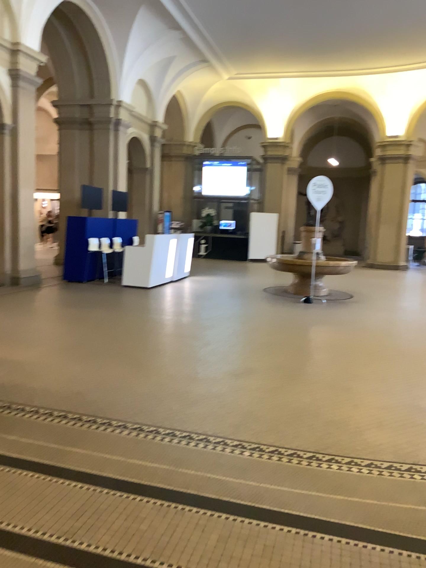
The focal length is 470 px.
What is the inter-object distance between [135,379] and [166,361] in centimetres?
59

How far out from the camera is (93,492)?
259cm

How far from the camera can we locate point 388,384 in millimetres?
4586

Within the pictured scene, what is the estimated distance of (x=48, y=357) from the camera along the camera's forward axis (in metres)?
4.78

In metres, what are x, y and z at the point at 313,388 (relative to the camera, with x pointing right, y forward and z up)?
(0.94, 4.39, -1.03)

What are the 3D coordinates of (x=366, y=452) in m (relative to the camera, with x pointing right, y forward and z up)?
(1.04, 3.20, -1.18)

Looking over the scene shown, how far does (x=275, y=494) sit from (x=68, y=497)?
113 cm

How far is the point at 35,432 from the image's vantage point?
3.27 metres

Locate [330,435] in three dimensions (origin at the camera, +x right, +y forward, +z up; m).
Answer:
(0.87, 3.46, -1.15)

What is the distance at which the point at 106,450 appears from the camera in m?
3.07

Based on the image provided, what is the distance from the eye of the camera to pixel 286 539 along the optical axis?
7.54 ft

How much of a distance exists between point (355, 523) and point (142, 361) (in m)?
2.88

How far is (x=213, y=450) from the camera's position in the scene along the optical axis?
3.15 metres

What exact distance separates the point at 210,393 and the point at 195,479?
1.42 metres

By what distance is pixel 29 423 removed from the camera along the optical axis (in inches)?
134

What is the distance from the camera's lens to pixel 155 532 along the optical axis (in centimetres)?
229
